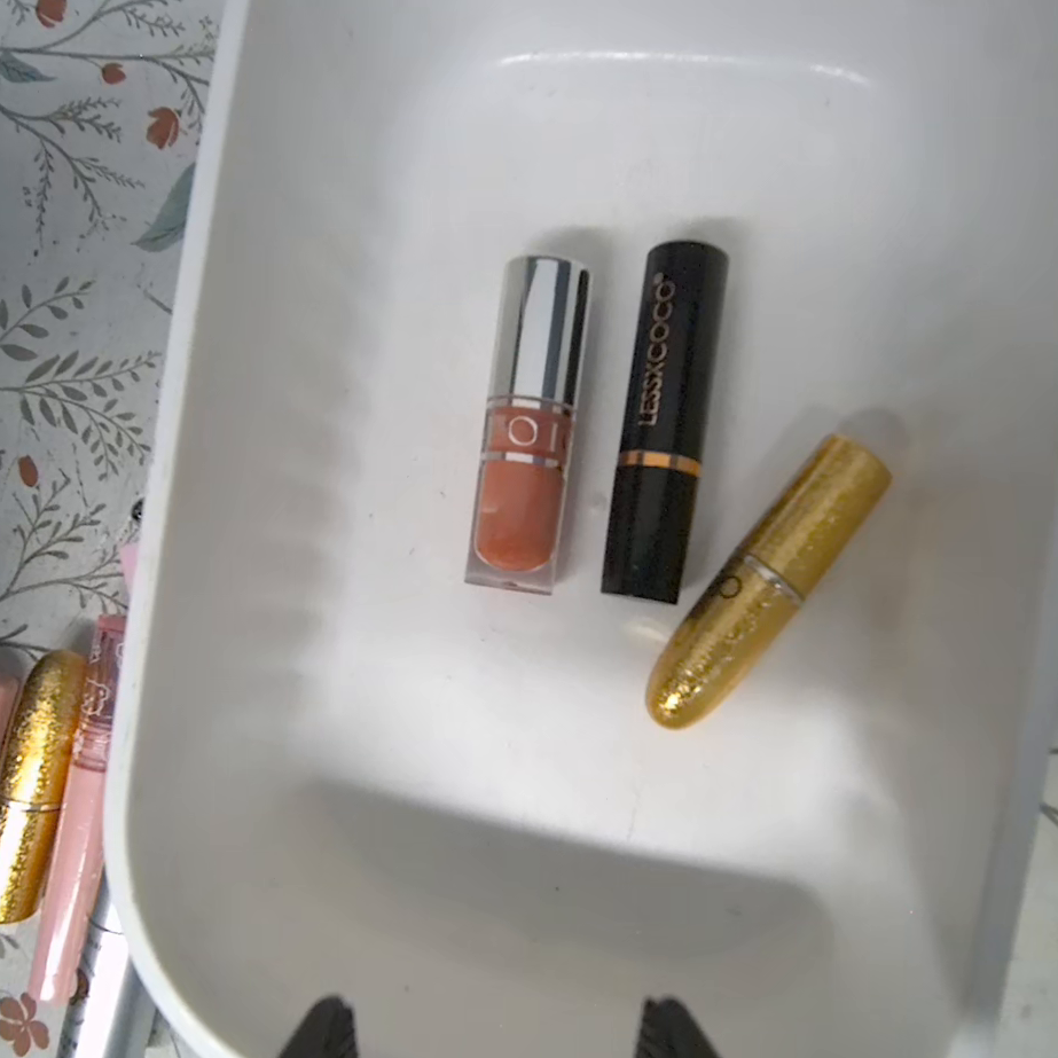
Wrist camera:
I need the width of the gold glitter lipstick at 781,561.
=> 19 mm
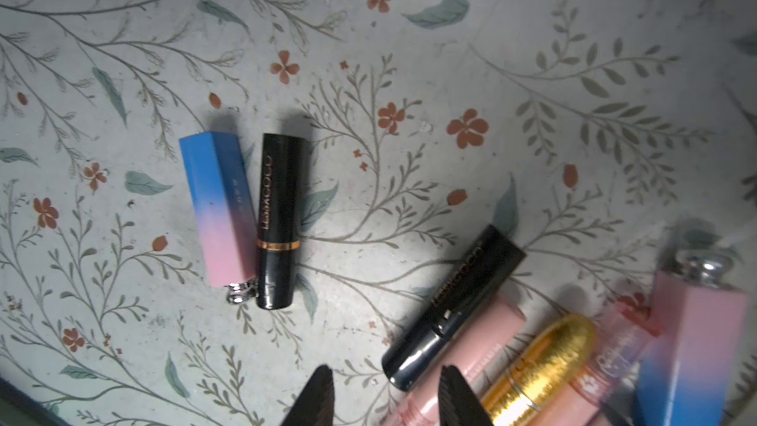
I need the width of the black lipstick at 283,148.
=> 19 mm
